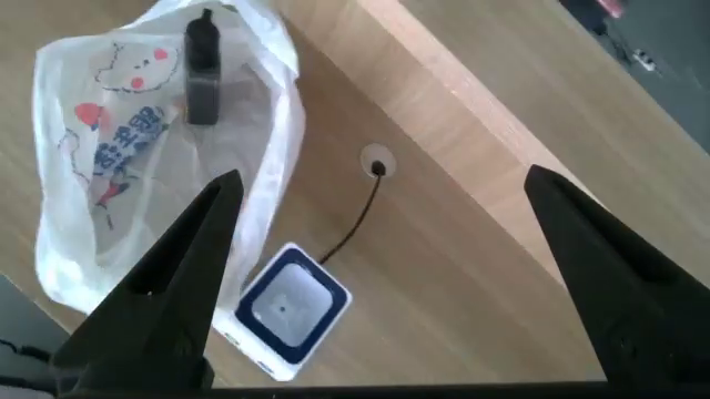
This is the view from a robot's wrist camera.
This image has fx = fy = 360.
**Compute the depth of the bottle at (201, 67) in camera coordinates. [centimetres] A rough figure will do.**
37 centimetres

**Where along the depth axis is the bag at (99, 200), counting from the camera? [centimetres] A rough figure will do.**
38 centimetres

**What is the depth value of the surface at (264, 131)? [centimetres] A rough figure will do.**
45 centimetres

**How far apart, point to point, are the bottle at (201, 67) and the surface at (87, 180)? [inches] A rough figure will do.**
6 inches

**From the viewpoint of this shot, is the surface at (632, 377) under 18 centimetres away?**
Yes

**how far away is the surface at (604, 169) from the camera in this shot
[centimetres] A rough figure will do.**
30 centimetres

